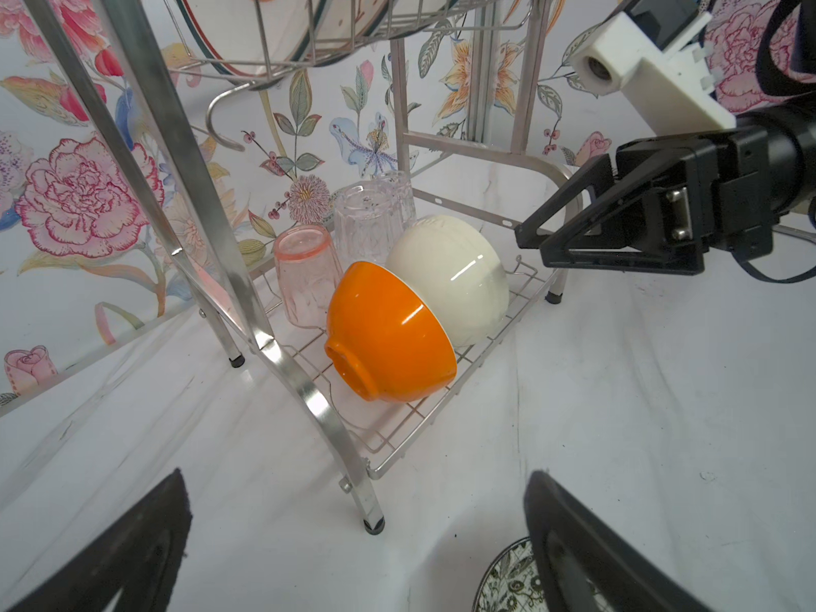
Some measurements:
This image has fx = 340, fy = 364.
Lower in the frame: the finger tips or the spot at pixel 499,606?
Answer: The spot at pixel 499,606
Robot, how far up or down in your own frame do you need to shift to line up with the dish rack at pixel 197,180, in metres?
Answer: Up: 0.063 m
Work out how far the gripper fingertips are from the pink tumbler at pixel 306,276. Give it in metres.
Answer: 0.247 m
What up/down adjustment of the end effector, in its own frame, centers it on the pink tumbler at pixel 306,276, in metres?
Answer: Down: 0.042 m
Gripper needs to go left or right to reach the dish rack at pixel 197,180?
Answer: Left
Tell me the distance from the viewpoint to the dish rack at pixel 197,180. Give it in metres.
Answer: 0.148 m
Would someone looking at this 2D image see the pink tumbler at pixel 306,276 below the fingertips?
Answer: No
